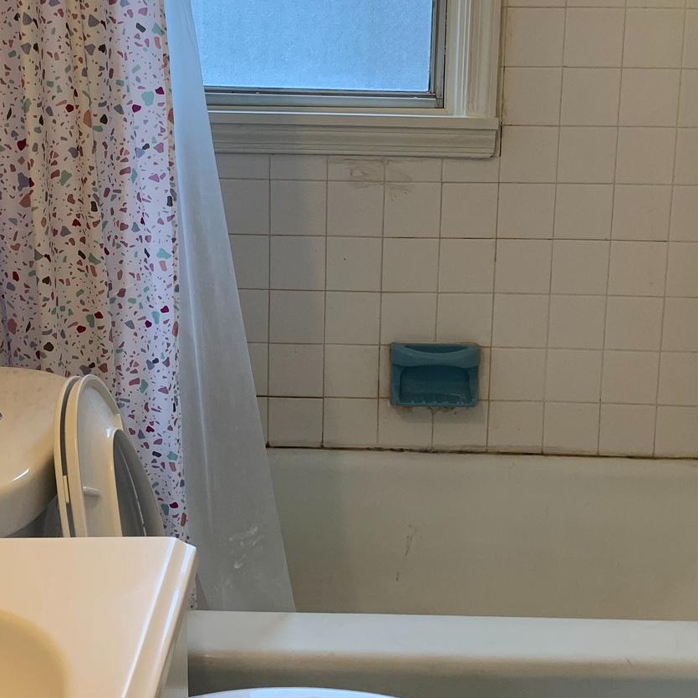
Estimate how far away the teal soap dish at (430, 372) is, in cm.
254.2
